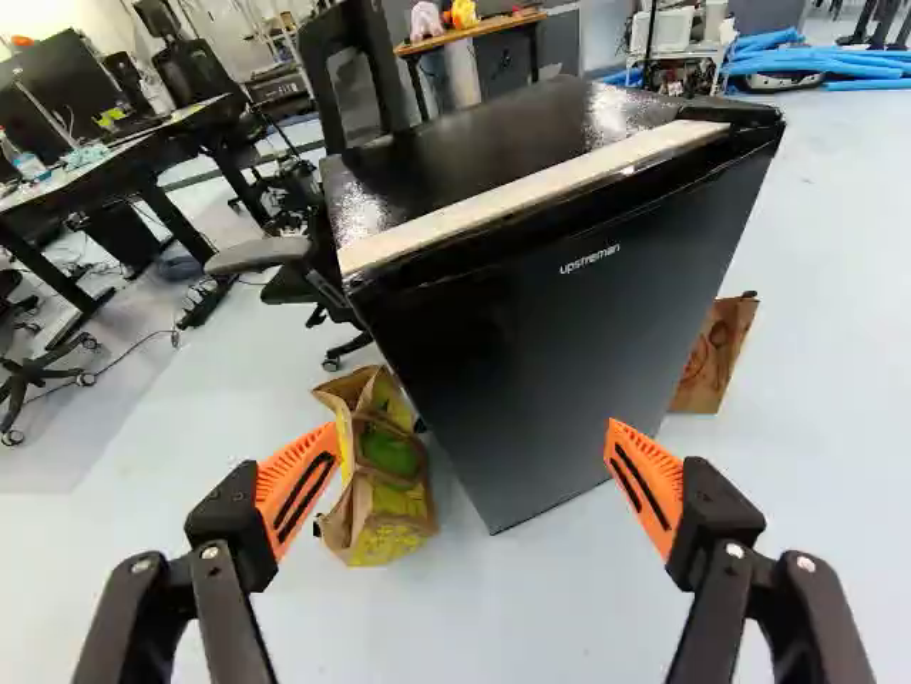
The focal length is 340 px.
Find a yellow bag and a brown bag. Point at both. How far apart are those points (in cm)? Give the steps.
Yellow bag: at (387, 492), depth ~ 83.0 cm
Brown bag: at (715, 354), depth ~ 89.8 cm
Gap across the image ~ 91.7 cm
Depth gap = 89.8 - 83.0 = 6.8 cm
Distance = sqrt(gap across the image**2 + depth gap**2) = sqrt(91.7**2 + 6.8**2) = 92.0 cm
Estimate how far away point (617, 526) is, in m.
0.829
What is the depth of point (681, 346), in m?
0.552
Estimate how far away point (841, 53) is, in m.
2.176
